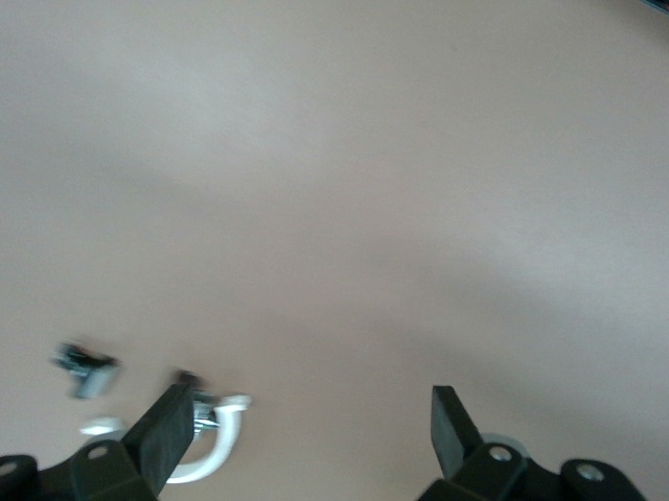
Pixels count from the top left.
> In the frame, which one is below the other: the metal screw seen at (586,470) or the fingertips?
the metal screw seen at (586,470)
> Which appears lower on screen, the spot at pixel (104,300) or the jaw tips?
the jaw tips
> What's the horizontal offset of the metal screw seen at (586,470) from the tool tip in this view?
right: 7.0 centimetres
